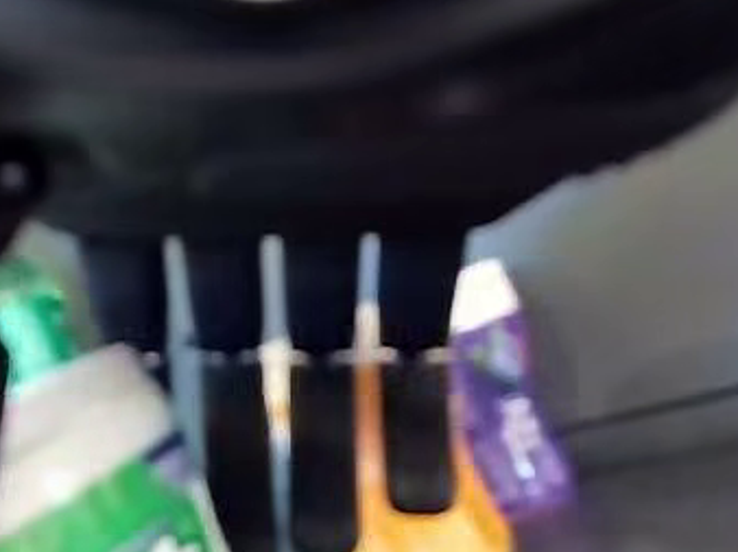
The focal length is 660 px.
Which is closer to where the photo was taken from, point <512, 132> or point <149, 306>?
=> point <512, 132>
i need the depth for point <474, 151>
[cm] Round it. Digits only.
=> 7
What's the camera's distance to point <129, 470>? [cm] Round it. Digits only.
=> 11
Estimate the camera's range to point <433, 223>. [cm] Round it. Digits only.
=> 9
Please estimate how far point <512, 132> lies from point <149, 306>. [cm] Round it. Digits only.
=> 8
